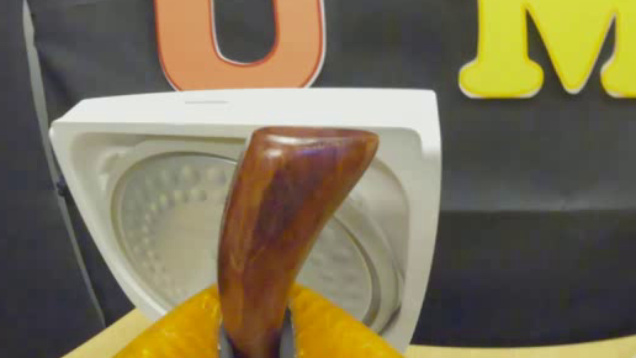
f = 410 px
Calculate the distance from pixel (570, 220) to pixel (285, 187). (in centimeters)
54.8
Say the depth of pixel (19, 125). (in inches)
22.7
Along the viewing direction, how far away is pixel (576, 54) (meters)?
0.407
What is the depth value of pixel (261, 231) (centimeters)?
8.8
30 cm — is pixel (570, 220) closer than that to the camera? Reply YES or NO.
NO
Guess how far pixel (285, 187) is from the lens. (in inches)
3.3
